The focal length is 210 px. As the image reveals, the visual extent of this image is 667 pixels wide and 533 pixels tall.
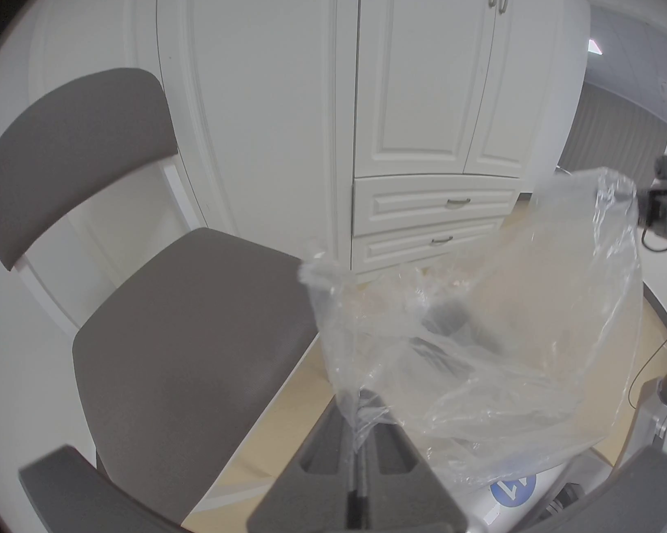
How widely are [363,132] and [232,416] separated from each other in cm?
58.3

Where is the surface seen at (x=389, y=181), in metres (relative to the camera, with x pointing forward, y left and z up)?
(0.568, -0.155, 0.242)

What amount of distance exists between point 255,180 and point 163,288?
31.9cm

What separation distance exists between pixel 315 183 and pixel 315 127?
0.139 meters

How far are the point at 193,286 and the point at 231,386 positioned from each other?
176 millimetres

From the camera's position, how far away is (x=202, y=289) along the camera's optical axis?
28.3 centimetres

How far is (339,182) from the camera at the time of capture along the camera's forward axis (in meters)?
0.546

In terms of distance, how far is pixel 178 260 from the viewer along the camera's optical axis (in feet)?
1.113

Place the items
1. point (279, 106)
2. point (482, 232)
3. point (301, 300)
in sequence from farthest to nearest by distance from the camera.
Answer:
1. point (482, 232)
2. point (279, 106)
3. point (301, 300)

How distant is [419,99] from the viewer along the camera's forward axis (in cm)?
43.3

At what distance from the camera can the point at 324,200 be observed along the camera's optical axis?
1.873 feet

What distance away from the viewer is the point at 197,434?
14.0cm

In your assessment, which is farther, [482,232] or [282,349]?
[482,232]

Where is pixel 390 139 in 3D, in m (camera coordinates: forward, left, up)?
(0.497, -0.142, 0.335)

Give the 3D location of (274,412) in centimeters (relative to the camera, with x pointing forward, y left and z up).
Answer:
(51.4, 17.7, -41.0)

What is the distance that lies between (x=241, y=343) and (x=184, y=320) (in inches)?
3.78

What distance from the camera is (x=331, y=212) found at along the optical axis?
23.69 inches

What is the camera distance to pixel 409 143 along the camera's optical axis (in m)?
0.514

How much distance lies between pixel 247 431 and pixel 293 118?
54.1 cm

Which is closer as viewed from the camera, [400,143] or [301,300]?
[301,300]

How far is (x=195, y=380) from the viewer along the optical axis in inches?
7.17

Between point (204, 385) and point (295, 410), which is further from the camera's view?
point (295, 410)

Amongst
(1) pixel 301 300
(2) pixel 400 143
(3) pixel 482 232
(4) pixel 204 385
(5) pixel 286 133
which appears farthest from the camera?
(3) pixel 482 232
